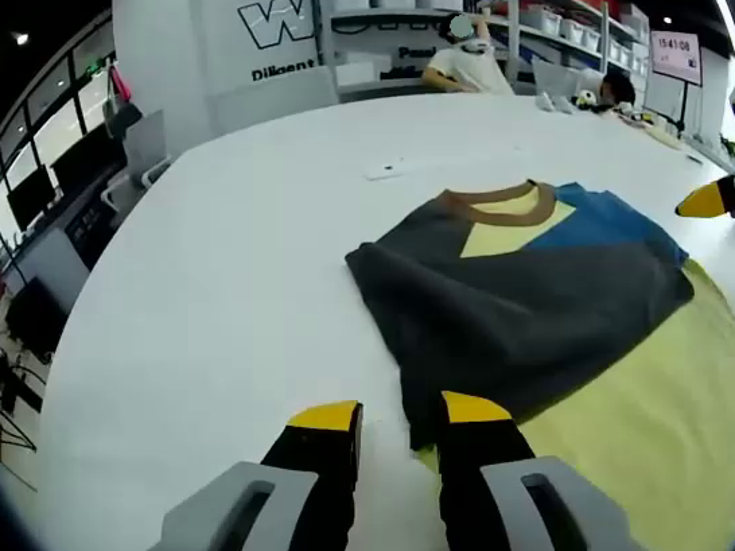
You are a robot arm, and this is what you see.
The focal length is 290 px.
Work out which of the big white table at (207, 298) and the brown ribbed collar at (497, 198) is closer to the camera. The big white table
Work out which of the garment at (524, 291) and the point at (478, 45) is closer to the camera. The garment at (524, 291)
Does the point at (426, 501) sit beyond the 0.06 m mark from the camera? Yes
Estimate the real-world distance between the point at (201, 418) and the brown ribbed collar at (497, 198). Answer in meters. About 0.320 m
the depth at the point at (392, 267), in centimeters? About 18.5 cm
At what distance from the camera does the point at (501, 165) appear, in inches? About 13.3 in
